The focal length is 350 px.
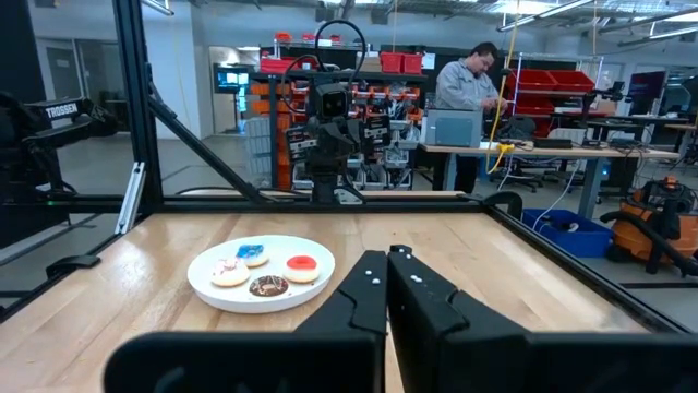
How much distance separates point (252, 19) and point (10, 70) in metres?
3.100

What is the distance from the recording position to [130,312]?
400 mm

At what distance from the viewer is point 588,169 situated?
2704mm

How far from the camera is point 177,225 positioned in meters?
0.667

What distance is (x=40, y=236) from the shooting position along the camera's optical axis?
2.413 m

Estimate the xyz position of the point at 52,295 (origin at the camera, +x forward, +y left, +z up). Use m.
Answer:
(0.430, 0.367, -0.119)

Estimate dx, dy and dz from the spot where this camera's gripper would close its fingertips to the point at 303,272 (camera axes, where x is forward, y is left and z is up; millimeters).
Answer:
(354, 73, -79)

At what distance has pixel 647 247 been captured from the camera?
2226 millimetres

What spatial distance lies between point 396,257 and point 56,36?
236.90 inches

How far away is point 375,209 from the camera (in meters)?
0.779

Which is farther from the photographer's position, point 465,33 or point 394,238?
point 465,33

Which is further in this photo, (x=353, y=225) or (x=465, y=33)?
(x=465, y=33)

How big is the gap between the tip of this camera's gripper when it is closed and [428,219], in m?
0.645

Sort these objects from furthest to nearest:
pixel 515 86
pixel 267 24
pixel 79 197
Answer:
pixel 267 24 → pixel 515 86 → pixel 79 197

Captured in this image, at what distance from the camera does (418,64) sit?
98.03 inches

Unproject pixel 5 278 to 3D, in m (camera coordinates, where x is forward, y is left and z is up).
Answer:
(1.916, 1.889, -0.441)

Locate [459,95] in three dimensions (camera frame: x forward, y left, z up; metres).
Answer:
(2.549, -0.786, 0.743)

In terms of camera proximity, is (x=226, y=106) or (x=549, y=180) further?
(x=226, y=106)

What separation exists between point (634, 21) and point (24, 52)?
639.8 centimetres

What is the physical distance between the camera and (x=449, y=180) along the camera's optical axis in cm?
231.9

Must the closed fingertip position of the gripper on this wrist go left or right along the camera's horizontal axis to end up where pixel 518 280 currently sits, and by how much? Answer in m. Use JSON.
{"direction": "right", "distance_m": 0.226}

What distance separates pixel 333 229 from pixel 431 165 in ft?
6.254

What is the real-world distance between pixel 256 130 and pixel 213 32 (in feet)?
9.606

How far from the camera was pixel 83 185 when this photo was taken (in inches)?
127.91

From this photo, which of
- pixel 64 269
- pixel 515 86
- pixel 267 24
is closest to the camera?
pixel 64 269

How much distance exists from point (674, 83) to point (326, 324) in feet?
18.404

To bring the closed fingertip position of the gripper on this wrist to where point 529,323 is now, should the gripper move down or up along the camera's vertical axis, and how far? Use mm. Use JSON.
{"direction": "down", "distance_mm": 124}
